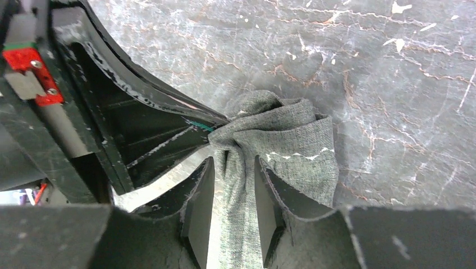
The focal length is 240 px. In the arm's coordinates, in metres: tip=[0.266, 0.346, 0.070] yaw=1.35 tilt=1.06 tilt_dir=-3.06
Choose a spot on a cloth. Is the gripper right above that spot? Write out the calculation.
Cloth: pixel (277, 130)
Going straight down, the gripper lands at: (269, 161)
Gap right in the picture: about 0.020 m
Gap up in the picture: about 0.021 m
Picture right, in the arm's axes = (cos(yaw), sin(yaw)) = (cos(1.35), sin(1.35)) = (0.219, 0.976)
Picture up, in the arm's axes = (-sin(yaw), cos(yaw)) = (-0.976, 0.219)
Move = gap right * picture right + gap up * picture up = 0.020 * (0.219, 0.976) + 0.021 * (-0.976, 0.219) = (-0.016, 0.024) m
New position = tip + move = (0.266, 0.346) + (-0.016, 0.024) = (0.250, 0.370) m
Distance to move = sqrt((-0.016)^2 + 0.024^2) = 0.029 m
Lined up (within 0.02 m)? 0.029 >= 0.02, so no
